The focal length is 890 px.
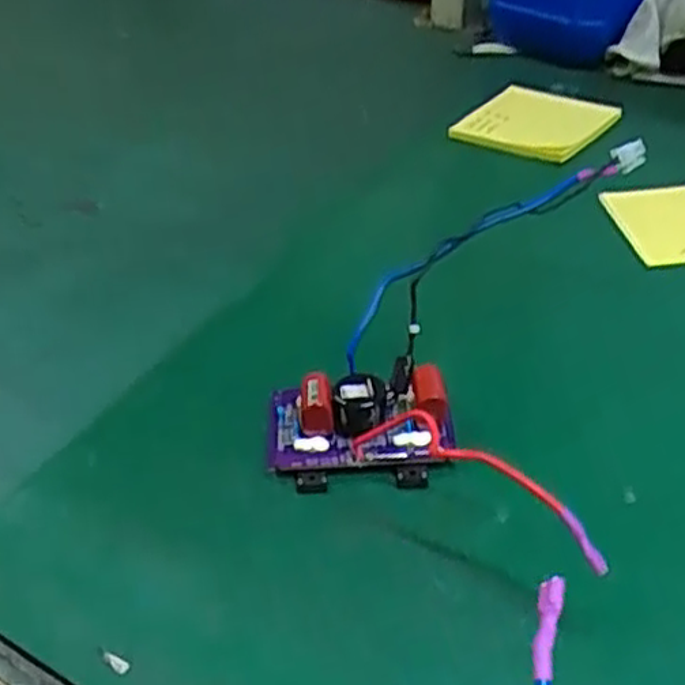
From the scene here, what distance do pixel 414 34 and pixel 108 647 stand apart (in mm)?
866

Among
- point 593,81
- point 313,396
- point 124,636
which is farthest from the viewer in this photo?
point 593,81

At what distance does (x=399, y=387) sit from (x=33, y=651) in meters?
0.225

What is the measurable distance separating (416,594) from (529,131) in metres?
0.509

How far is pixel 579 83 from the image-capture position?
0.894 m

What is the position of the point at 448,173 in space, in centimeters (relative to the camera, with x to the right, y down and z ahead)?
(8.6, -13.6, 73.7)

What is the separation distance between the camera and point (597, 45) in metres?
0.904

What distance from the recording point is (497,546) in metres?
0.416

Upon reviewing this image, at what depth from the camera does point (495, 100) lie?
80.8cm

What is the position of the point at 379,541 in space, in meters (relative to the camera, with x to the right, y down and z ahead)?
(0.018, 0.096, 0.421)

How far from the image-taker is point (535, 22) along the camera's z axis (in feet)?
2.965

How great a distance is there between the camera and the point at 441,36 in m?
1.032

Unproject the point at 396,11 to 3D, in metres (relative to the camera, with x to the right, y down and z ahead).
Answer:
(0.062, -0.382, 1.061)

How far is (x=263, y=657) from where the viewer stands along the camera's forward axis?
0.369m

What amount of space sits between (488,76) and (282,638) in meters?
0.740

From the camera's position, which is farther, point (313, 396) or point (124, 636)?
point (313, 396)

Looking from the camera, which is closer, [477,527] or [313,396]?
[477,527]

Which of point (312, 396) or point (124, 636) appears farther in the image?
point (312, 396)

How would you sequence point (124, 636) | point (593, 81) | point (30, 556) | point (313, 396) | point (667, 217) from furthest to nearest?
point (593, 81) > point (667, 217) > point (313, 396) > point (30, 556) > point (124, 636)

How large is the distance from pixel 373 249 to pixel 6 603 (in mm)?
391

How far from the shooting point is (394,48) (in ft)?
3.595

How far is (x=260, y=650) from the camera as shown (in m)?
0.372

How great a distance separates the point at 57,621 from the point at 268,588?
0.096 metres
